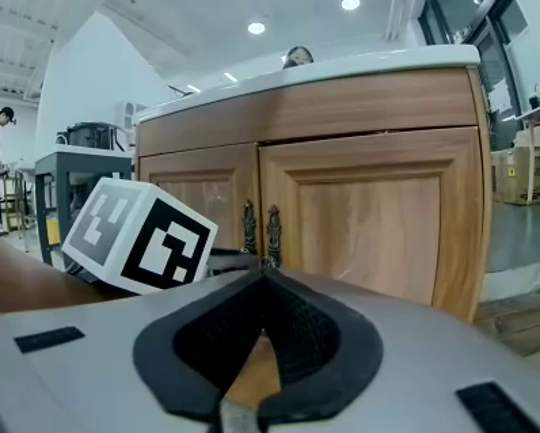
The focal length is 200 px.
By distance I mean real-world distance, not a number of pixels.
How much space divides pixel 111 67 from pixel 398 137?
15.544ft

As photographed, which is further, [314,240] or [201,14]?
[201,14]

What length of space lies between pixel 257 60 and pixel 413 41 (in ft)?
16.840

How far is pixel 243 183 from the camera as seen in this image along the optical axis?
28.0 centimetres

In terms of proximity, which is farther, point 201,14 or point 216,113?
point 201,14

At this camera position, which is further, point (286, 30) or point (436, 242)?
point (286, 30)

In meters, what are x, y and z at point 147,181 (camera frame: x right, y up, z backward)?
(-0.241, 0.059, -0.362)

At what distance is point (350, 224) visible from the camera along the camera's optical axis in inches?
9.63

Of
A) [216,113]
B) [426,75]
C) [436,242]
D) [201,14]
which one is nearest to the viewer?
[426,75]

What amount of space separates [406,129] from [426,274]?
177 mm

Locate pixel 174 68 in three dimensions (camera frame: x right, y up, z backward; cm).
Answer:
(-397.8, 575.6, -634.3)

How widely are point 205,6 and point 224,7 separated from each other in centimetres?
54.9

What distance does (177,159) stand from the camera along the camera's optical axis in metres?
0.319

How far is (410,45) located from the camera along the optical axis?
382.6 centimetres

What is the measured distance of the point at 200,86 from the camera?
21.902ft

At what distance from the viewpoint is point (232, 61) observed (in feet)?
20.129

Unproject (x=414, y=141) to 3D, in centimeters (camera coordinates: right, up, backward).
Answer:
(16.3, 7.4, -18.9)

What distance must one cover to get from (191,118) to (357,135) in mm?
251

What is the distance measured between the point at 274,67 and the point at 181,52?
3.651 metres

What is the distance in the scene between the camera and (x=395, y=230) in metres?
0.226

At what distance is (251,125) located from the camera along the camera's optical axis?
256mm

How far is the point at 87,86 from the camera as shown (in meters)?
2.269

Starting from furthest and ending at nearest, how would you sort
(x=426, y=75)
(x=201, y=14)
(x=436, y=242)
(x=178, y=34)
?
(x=178, y=34), (x=201, y=14), (x=436, y=242), (x=426, y=75)
